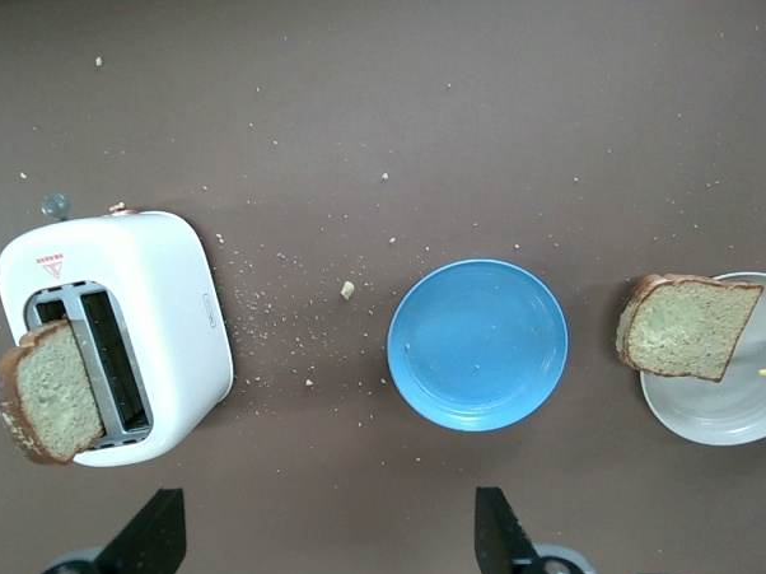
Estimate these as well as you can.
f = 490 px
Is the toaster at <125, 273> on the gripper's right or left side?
left
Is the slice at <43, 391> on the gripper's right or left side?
left
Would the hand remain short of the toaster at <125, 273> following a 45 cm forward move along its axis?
nope
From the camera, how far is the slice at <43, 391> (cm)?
38 cm
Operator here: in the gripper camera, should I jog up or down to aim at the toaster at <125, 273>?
up
